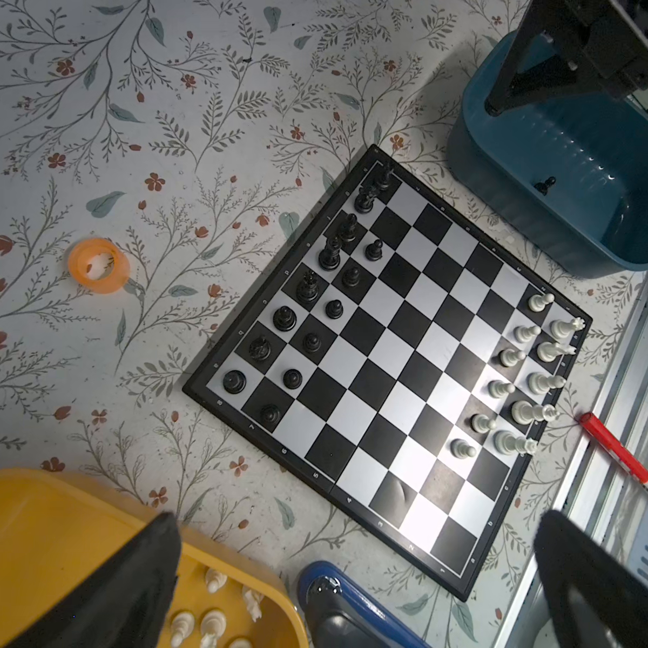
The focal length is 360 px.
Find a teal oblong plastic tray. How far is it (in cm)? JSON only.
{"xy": [607, 219], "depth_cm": 42.2}
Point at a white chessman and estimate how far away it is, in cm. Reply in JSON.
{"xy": [542, 383], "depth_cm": 33.9}
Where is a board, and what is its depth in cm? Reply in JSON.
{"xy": [402, 368], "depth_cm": 32.7}
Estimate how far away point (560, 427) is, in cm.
36.4
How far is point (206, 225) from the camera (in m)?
0.33
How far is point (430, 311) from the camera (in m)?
0.34
